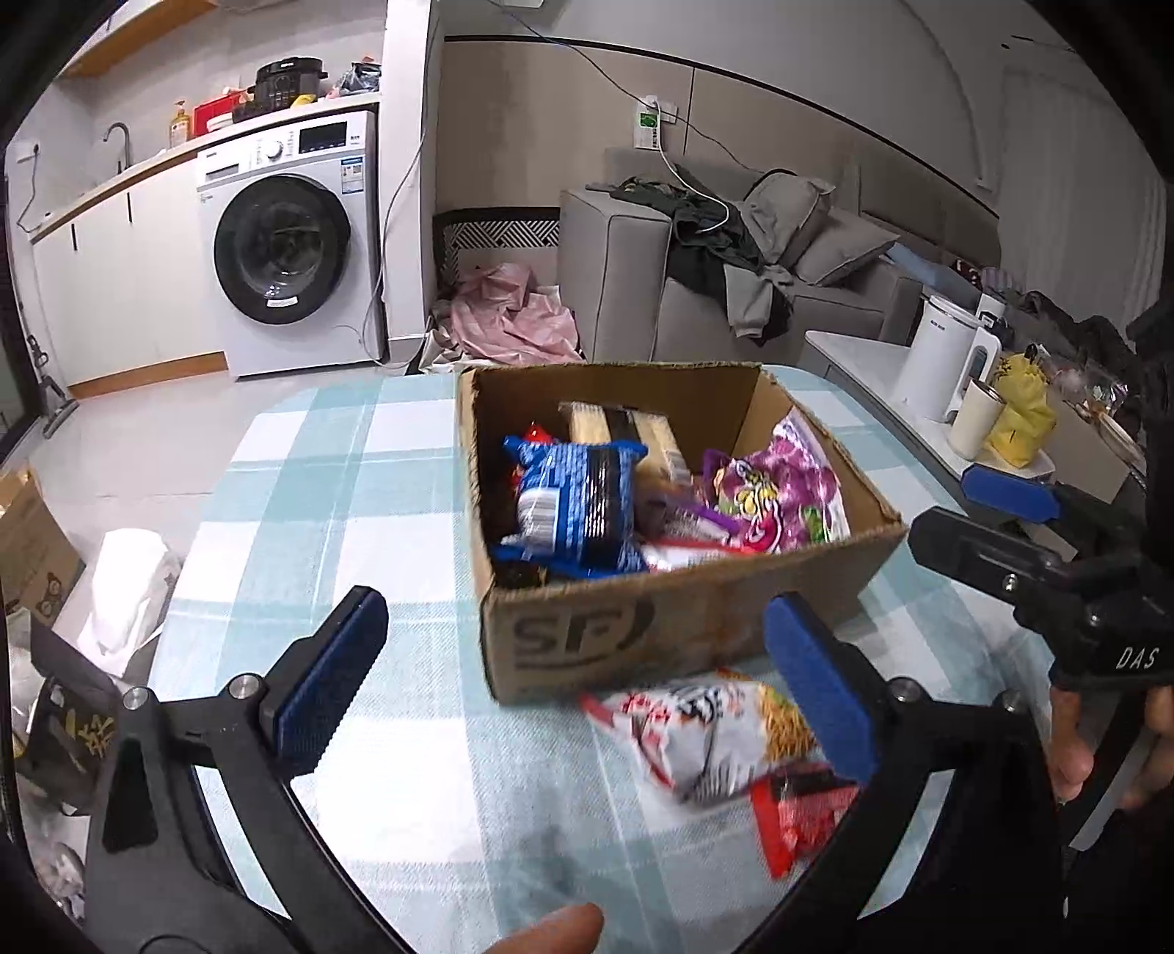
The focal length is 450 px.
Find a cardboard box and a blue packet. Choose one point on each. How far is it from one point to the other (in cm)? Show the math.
Cardboard box: at (642, 627), depth ~ 16.7 cm
Blue packet: at (577, 505), depth ~ 17.5 cm
Offset across the image ~ 5.4 cm
Depth offset = 17.5 - 16.7 = 0.8 cm
Total distance = sqrt(offset across the image**2 + depth offset**2) = sqrt(5.4**2 + 0.8**2) = 5.5 cm
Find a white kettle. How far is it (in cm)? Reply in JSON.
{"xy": [947, 343], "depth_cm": 61.4}
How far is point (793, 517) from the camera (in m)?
0.206
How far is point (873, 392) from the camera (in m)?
0.748
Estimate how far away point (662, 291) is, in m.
1.217
